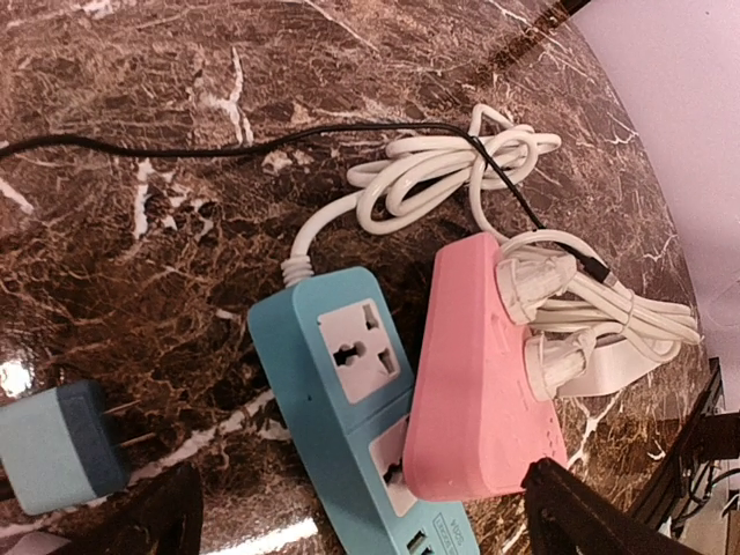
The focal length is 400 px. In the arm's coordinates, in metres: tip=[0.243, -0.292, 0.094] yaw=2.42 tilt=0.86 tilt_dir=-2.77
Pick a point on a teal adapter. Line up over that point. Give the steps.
Teal adapter: pixel (327, 341)
Going straight down, the gripper lands at: (298, 461)
Error right in the image ≈ 0.003 m
Error up in the image ≈ 0.045 m
Image right, in the arm's axes = (cos(yaw), sin(yaw)) = (cos(2.42), sin(2.42)) = (-0.751, 0.661)
Image up, in the arm's axes = (-sin(yaw), cos(yaw)) = (-0.661, -0.751)
Move = error right × image right + error up × image up = 0.003 × (-0.751, 0.661) + 0.045 × (-0.661, -0.751) = (-0.032, -0.032) m
Goal = tip + move = (0.243, -0.292) + (-0.032, -0.032) = (0.211, -0.324) m
Distance to move = √((-0.032)² + (-0.032)²) = 0.045 m
Lined up already (within 0.02 m)? 0.045 ≥ 0.02, so no
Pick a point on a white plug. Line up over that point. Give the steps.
White plug: pixel (527, 282)
Going straight down, the gripper lands at: (298, 461)
Error right in the image ≈ 0.094 m
Error up in the image ≈ 0.073 m
Image right, in the arm's axes = (cos(yaw), sin(yaw)) = (cos(2.42), sin(2.42)) = (-0.751, 0.661)
Image up, in the arm's axes = (-sin(yaw), cos(yaw)) = (-0.661, -0.751)
Move = error right × image right + error up × image up = 0.094 × (-0.751, 0.661) + 0.073 × (-0.661, -0.751) = (-0.119, 0.007) m
Goal = tip + move = (0.243, -0.292) + (-0.119, 0.007) = (0.124, -0.285) m
Distance to move = √((-0.119)² + 0.007²) = 0.119 m
Lined up already (within 0.02 m)? 0.119 ≥ 0.02, so no
